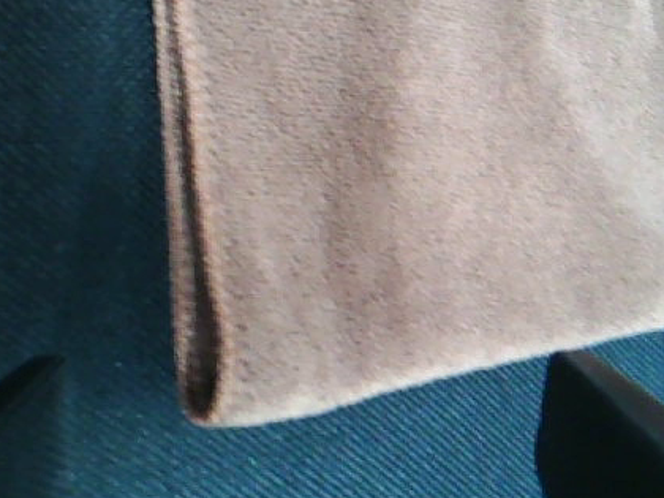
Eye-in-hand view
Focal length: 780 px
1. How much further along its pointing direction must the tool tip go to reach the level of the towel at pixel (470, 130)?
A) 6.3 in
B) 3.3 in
B
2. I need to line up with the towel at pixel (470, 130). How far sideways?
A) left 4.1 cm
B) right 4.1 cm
B
